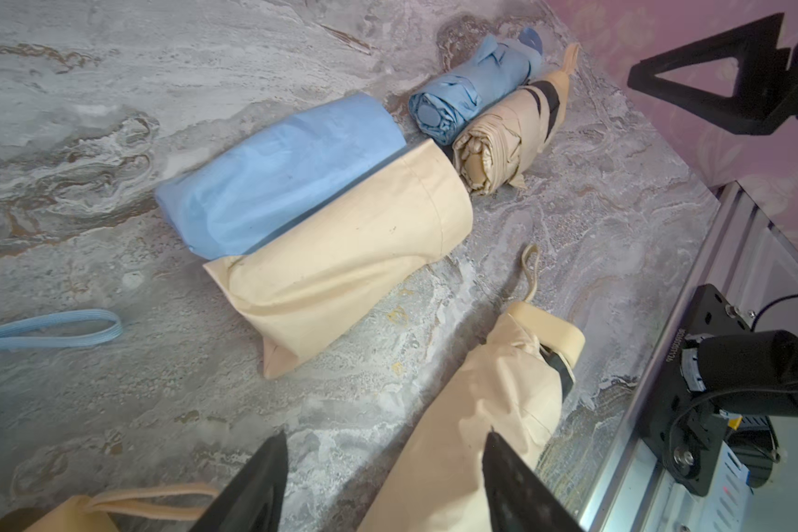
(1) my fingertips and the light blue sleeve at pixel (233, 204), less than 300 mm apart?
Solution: yes
